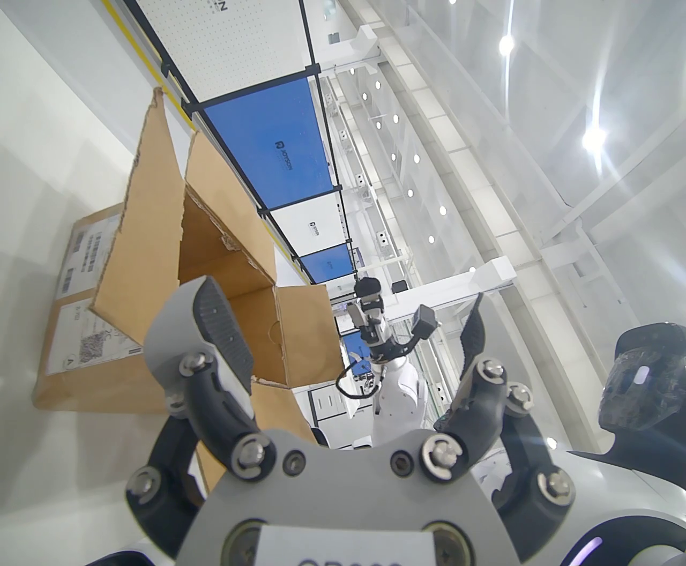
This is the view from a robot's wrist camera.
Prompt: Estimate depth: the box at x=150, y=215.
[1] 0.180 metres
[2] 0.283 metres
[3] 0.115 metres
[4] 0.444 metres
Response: 1

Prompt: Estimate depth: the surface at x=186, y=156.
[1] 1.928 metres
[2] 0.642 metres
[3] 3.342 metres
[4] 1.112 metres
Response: 1

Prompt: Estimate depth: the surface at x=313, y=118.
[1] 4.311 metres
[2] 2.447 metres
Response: 2

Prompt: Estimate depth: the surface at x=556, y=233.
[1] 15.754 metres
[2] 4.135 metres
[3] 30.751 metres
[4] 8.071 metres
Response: 2

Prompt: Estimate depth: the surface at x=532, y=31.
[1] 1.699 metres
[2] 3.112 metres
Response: 2

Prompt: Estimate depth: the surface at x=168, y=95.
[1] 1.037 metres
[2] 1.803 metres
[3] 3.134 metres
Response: 2

